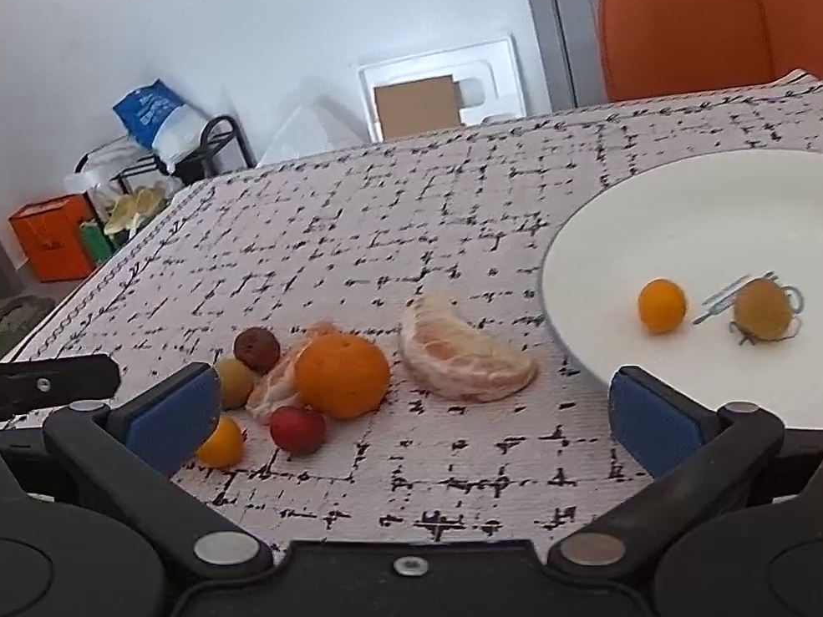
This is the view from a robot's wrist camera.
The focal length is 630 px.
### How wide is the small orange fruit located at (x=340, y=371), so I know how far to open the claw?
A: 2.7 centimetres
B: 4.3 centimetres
B

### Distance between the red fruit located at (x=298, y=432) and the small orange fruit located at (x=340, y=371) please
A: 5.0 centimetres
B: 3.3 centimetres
B

